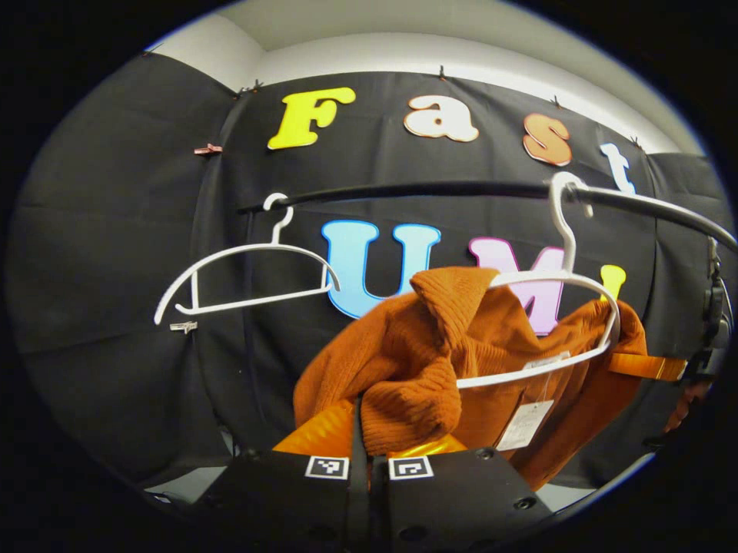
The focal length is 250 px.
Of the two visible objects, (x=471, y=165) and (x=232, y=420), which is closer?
(x=471, y=165)

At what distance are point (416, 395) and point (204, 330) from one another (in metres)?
0.979

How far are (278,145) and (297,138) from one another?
0.240 ft

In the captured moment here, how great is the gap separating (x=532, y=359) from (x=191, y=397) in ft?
3.735

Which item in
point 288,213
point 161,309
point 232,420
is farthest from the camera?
point 232,420

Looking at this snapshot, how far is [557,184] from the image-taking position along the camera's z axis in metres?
0.134

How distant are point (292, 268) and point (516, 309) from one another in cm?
67.0

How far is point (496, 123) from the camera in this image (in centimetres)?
60.1

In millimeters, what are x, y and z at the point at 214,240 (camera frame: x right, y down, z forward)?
(-565, -153, 766)

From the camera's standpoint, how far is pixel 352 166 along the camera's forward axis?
0.687m

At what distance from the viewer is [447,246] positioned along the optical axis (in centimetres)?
66.9

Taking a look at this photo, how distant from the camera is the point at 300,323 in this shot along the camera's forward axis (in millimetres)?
755

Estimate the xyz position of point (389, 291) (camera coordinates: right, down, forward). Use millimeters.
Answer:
(59, 49, 705)

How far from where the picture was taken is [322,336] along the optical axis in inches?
29.41

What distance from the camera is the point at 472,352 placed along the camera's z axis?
0.542 ft

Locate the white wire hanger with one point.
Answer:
(569, 246)

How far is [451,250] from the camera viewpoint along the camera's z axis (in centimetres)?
66.8

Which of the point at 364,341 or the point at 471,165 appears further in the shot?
the point at 471,165
